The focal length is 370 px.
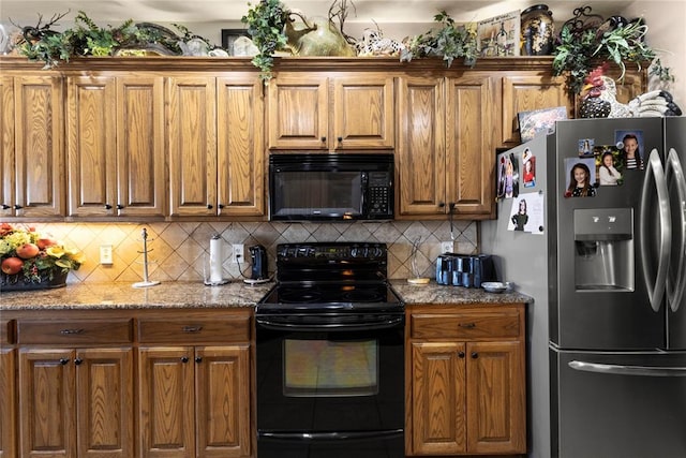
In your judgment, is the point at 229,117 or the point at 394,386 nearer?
the point at 394,386

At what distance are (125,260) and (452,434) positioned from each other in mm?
2327

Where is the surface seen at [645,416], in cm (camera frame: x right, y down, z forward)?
(136, 84, 167)

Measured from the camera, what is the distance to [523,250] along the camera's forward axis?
200 cm

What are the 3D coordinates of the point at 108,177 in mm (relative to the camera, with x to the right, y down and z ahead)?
(-1416, -311, 2254)

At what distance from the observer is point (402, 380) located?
1.91 metres

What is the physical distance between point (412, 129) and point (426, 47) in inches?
18.5

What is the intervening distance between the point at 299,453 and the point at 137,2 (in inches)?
113

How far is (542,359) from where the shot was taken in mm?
1819

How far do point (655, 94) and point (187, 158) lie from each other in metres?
2.65

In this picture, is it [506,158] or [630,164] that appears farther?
[506,158]

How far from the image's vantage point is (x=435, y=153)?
229cm

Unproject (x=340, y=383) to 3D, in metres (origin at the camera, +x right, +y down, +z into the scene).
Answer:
(-0.01, 0.79, 1.91)

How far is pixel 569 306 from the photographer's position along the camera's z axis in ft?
5.55

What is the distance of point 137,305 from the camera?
1908mm

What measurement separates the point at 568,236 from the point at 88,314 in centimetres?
237

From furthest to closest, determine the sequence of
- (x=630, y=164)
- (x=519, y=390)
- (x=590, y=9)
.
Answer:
1. (x=590, y=9)
2. (x=519, y=390)
3. (x=630, y=164)

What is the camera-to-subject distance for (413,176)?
229 centimetres

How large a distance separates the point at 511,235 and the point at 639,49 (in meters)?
1.32

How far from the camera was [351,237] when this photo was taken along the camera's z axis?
2.60 meters

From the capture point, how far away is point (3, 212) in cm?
222

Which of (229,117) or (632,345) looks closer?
(632,345)

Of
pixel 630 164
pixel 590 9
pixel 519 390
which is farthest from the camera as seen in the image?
pixel 590 9
